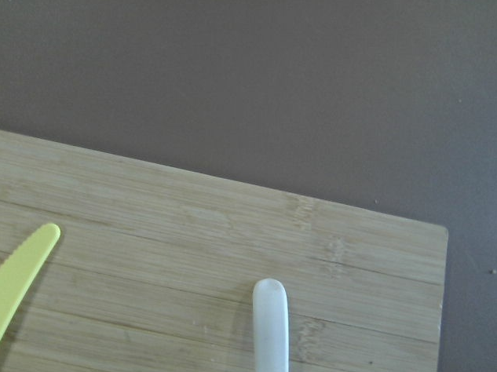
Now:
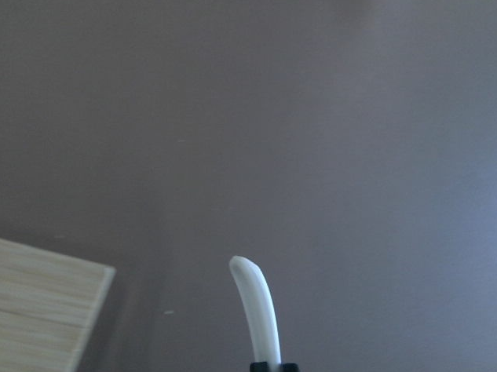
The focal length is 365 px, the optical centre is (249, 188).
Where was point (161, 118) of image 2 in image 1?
[442, 78]
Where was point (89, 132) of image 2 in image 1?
[379, 97]
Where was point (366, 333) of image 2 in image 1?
out of view
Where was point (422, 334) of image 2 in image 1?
out of view
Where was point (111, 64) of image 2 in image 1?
[385, 28]
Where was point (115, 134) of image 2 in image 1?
[403, 97]
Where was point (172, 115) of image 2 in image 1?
[451, 74]
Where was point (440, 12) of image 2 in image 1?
out of view
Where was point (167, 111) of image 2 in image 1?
[446, 69]
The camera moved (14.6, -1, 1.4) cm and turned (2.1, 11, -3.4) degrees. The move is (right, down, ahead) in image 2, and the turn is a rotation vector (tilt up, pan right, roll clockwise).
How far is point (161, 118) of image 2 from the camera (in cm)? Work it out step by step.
Same point in image 1: (442, 78)
Lens distortion: small
Without the rotation = (442, 78) rotated by (-2.1, -11, 3.4) degrees = (363, 109)
Disparity in x = 363 - 161 = 202 px
Pixels from centre = 363 - 249 = 114 px
Depth = (focal length * move right - pixels from centre * move ahead) / disparity = (365 * 14.6 - 114 * 1.4) / 202 = (5329 - 159.6) / 202 = 5169.4 / 202 = 25.6 cm
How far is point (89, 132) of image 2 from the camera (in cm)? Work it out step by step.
Same point in image 1: (379, 97)
Lens distortion: small
Without the rotation = (379, 97) rotated by (-2.1, -11, 3.4) degrees = (308, 121)
Disparity in x = 308 - 89 = 219 px
Pixels from centre = 308 - 249 = 59 px
Depth = (focal length * move right - pixels from centre * move ahead) / disparity = (365 * 14.6 - 59 * 1.4) / 219 = (5329 - 82.6) / 219 = 5246.4 / 219 = 24.0 cm
